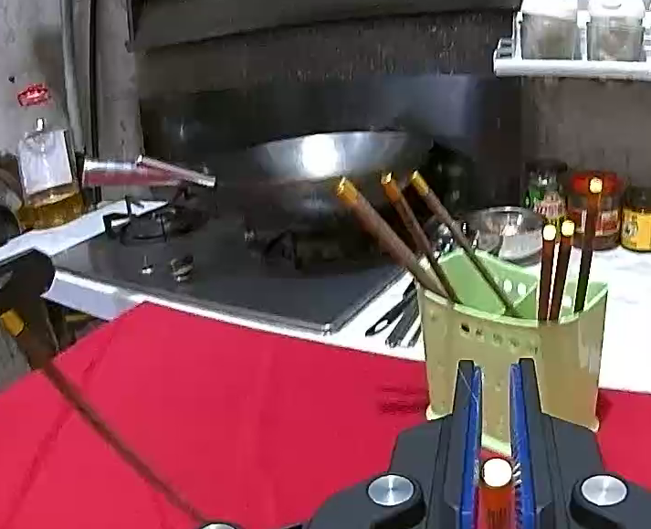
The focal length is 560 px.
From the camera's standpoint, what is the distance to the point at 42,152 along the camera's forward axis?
1.284 meters

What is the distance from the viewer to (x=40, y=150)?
4.203 ft

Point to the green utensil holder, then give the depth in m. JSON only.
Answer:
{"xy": [560, 357], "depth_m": 0.356}

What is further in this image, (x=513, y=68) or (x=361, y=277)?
(x=361, y=277)

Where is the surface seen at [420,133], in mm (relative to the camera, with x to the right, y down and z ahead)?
(159, -224, 940)

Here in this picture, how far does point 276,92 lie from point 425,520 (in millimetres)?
1073

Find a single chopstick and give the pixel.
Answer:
[496, 508]

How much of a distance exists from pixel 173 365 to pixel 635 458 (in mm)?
481

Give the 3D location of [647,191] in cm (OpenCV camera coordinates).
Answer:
(48.7, -11.2, 75.2)

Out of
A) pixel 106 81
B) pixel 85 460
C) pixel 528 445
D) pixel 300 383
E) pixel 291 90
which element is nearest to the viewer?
pixel 528 445

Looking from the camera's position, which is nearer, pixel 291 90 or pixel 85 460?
pixel 85 460

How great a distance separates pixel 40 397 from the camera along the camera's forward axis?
0.585 metres

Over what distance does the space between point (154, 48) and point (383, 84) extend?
2.026ft

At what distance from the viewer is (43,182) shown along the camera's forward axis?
1306mm

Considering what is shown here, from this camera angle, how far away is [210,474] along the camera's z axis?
1.473ft

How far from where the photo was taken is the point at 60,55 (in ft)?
4.371

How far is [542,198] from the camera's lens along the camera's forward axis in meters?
0.803

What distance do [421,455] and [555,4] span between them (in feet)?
2.427

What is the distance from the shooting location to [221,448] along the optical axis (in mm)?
481
